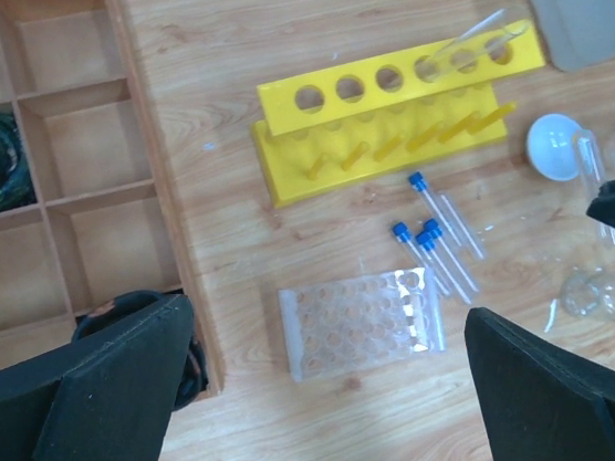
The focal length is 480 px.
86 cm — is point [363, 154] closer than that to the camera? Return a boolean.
true
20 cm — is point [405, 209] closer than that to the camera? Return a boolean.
false
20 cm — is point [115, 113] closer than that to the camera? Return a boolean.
false
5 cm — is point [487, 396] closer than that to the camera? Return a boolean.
false
